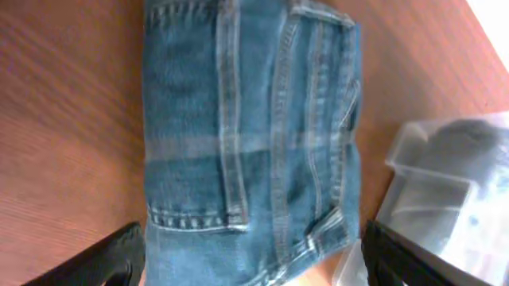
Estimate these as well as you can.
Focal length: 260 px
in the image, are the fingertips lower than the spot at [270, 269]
No.
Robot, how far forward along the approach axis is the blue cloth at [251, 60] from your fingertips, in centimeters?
10.9
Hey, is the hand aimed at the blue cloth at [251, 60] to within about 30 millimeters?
No.
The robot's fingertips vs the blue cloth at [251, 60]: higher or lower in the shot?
Lower.
